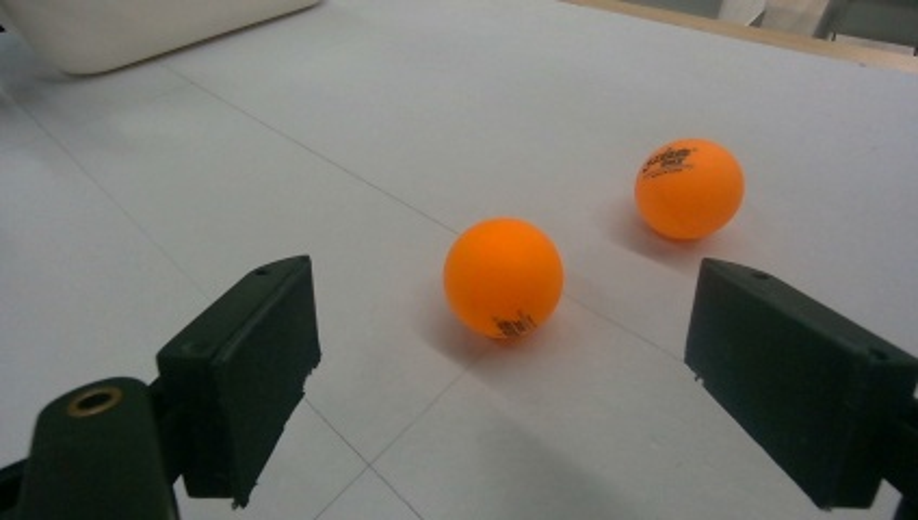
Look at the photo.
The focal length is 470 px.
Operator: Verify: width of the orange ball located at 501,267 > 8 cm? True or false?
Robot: false
